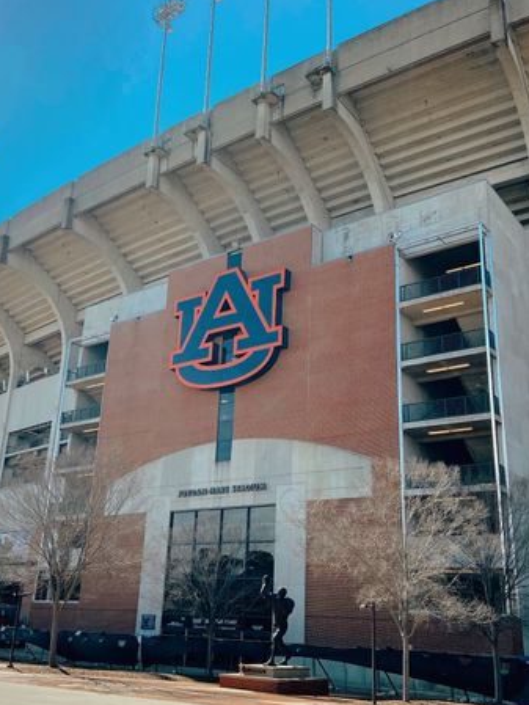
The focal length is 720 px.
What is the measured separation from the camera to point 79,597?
43.0 meters

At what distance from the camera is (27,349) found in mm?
66733

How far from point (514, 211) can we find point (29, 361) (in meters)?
44.1

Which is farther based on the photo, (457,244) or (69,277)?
(69,277)

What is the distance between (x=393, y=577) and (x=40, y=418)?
39512 mm

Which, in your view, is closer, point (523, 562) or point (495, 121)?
point (523, 562)

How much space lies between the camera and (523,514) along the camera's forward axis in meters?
29.9

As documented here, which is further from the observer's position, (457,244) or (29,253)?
(29,253)

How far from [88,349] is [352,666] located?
31.3 meters

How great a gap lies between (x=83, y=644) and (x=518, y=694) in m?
21.9

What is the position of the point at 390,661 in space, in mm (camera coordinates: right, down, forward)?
(5091, 12582, 29466)

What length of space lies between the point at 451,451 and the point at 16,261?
3913 centimetres

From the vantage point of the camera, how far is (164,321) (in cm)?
4660

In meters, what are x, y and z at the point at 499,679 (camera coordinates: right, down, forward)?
(8.64, 12.01, 26.81)

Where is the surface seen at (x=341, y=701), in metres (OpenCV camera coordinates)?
(2.50, 11.38, 23.55)

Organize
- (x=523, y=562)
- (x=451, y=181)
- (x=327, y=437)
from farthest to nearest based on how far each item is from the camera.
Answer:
(x=451, y=181)
(x=327, y=437)
(x=523, y=562)

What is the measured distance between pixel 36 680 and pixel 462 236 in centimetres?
2717

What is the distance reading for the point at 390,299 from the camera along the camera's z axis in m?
37.2

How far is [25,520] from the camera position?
3665cm

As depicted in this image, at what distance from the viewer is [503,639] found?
29.0 meters

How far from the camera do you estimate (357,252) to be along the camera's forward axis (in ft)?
132

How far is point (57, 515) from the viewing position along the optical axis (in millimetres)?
35501

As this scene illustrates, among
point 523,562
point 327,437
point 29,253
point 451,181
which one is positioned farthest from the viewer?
point 29,253
